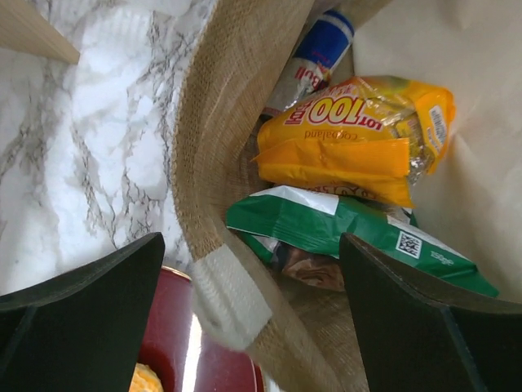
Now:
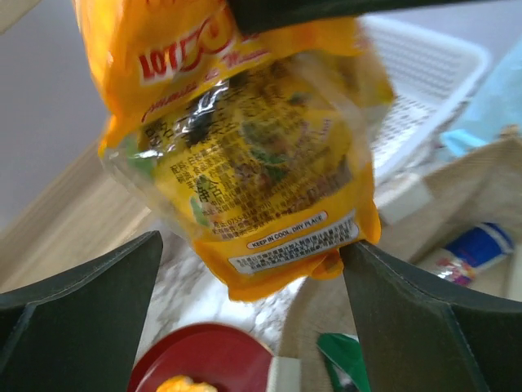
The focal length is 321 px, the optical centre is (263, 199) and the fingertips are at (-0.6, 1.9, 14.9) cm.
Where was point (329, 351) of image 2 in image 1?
[240, 224]
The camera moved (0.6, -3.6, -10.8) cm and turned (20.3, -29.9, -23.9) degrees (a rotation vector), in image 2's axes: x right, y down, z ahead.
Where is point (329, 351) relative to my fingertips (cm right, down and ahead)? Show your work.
In image 1: (240, 224)
Lens distortion: small
With the camera's turn undone = (240, 224) rotated by (-20.3, 29.9, 23.9) degrees = (383, 381)
Shift in x = 383 - 329 = 54 px
Pixels from centre = 383 - 263 = 120 px
Depth = (focal length * move right - pixels from centre * move ahead) / shift = (321 * 0.6 - 120 * (-10.8)) / 54 = (192.6 - (-1296)) / 54 = 1488.6 / 54 = 27.6 cm
Right of the camera ≈ 5.8 cm
Down from the camera ≈ 13.2 cm
Offset = (right, down, depth) - fingertips = (5.8, 13.2, 27.6) - (-0.6, 1.9, 14.9) = (6.4, 11.3, 12.7) cm
Between the fingers? no
